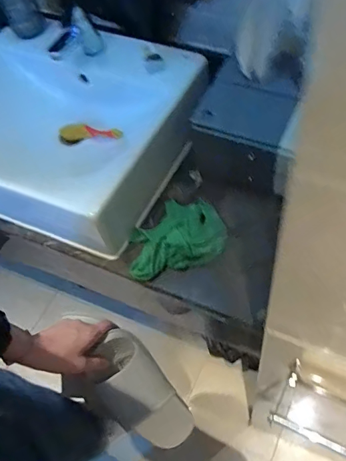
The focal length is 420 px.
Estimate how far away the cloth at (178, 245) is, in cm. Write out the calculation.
Opposite edges: (132, 238), (227, 238)
Physical size across the view: about 17.3 cm
Size in pixels = 227 - 132 = 95 px
Distance from the camera = focal length * physical size / size in pixels = 420 * 17.3 / 95 = 76.5 cm
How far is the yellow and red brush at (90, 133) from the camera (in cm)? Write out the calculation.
Opposite edges: (59, 138), (120, 131)
Physical size across the view: about 12.4 cm
Size in pixels = sqrt((120 - 59)^2 + (138 - 131)^2) = 61 px
Distance from the camera = focal length * physical size / size in pixels = 420 * 12.4 / 61 = 85.4 cm
